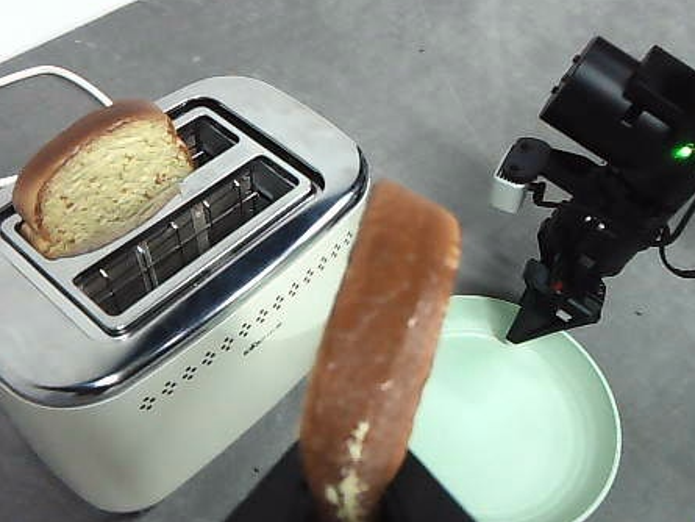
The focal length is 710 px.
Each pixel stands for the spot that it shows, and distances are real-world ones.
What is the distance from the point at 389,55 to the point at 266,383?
0.486 m

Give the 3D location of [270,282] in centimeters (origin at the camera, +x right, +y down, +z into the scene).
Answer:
(-4.3, 1.2, 40.0)

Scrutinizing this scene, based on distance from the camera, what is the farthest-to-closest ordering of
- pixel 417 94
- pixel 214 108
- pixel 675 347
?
pixel 417 94, pixel 675 347, pixel 214 108

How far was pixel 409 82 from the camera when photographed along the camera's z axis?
80.3cm

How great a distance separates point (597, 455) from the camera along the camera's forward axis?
0.526 metres

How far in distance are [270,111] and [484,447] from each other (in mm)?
289

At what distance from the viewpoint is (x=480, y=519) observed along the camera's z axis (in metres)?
0.493

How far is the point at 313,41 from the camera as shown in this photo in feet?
2.749

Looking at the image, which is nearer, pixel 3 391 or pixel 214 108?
pixel 3 391

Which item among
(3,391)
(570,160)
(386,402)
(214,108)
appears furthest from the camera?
(570,160)

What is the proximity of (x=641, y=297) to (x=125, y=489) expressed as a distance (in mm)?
455

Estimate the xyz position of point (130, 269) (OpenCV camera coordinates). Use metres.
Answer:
(-0.125, 0.005, 0.410)

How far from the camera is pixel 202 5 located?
0.867 metres

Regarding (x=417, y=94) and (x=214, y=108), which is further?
(x=417, y=94)

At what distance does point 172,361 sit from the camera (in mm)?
367

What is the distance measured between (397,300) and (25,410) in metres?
0.324

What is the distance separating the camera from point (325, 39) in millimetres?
842

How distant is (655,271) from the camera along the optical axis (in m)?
0.651

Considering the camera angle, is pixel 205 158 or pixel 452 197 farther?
pixel 452 197

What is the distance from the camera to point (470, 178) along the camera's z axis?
2.337ft

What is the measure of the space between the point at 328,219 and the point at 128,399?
15.1cm

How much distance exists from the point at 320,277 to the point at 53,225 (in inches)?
6.27

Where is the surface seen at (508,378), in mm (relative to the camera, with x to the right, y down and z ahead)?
(129, 95, 566)
